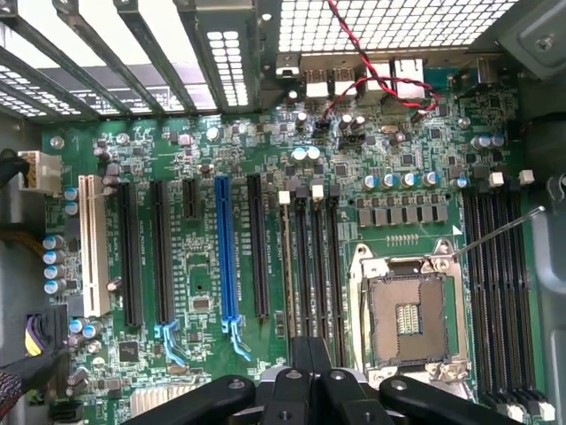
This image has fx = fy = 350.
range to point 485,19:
17.7 centimeters.
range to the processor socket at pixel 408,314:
23.1 centimeters.
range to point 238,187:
23.1 centimeters.
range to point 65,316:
21.9 centimeters.
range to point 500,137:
23.1 centimeters.
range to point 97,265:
21.1 centimeters.
